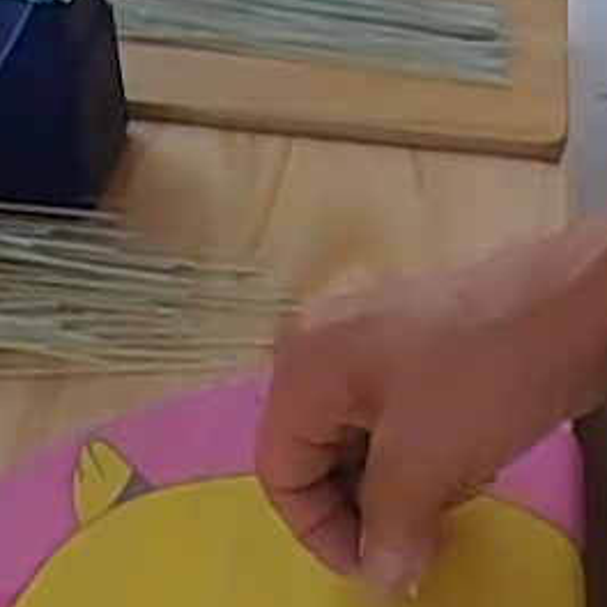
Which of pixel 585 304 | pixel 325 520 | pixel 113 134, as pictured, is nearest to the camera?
pixel 585 304

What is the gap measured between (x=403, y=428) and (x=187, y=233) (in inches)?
7.73

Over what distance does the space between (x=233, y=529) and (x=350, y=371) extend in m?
0.10

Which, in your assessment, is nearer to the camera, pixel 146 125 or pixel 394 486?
pixel 394 486

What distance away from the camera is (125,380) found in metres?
0.48

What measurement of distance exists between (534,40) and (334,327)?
0.974ft

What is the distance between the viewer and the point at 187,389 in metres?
0.48

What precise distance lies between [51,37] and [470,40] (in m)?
0.21

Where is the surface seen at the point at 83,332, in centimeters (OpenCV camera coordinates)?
(-8.2, 1.1, 48.1)

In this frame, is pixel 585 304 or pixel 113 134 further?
pixel 113 134

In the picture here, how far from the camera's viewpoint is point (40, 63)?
0.49 m

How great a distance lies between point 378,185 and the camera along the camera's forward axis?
563 mm

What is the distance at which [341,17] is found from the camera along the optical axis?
0.62 metres

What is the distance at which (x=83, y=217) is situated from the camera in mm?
500

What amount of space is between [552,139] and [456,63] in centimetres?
6.2

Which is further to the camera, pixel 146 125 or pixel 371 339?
pixel 146 125

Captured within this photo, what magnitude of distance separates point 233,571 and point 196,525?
2.1 centimetres

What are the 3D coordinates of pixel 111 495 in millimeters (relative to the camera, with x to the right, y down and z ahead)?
(-65, 65, 439)

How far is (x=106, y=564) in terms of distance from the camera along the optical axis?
41.9cm

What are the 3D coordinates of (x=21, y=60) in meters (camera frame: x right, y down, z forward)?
(-0.106, -0.091, 0.483)

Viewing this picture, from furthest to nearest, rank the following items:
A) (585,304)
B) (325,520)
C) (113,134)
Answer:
1. (113,134)
2. (325,520)
3. (585,304)

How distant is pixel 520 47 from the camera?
23.98 inches

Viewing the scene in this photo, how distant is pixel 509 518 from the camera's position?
0.44m
